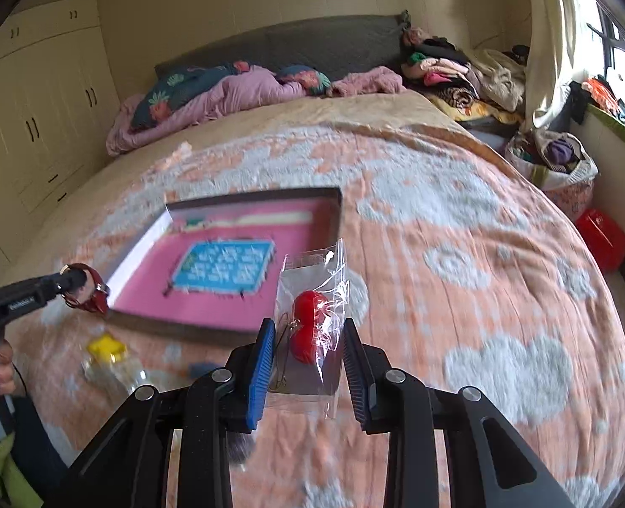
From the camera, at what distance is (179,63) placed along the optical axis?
5.237 feet

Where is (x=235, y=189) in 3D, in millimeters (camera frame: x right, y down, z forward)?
(-144, -123, 465)

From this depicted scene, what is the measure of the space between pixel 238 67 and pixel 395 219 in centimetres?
178.0

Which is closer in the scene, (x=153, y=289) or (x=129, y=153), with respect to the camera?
(x=153, y=289)

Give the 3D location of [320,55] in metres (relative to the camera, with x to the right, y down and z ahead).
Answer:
(0.065, -1.461, 1.501)

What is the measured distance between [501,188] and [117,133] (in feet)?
6.398

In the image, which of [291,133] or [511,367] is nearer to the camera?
[511,367]

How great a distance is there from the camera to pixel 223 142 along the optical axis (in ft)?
2.579

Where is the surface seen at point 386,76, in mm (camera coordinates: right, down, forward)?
(409, -981, 1146)

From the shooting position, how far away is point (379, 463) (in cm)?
13.1

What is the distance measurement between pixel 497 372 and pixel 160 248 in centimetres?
45.3

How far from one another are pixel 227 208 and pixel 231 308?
0.627 ft

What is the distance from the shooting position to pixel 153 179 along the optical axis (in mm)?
628

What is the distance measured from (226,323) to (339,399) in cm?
13.1

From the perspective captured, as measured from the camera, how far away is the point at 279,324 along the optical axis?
0.125 meters

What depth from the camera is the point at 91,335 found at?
0.791 feet

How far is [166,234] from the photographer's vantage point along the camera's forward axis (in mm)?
385

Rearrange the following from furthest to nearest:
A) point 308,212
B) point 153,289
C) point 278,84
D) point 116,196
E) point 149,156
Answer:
point 278,84 > point 149,156 > point 116,196 > point 308,212 > point 153,289

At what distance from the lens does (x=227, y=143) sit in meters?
0.749

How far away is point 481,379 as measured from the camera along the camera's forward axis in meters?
0.160

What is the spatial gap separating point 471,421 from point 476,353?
0.168 m

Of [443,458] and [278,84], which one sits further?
[278,84]

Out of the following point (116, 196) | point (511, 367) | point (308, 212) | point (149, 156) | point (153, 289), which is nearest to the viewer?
point (511, 367)
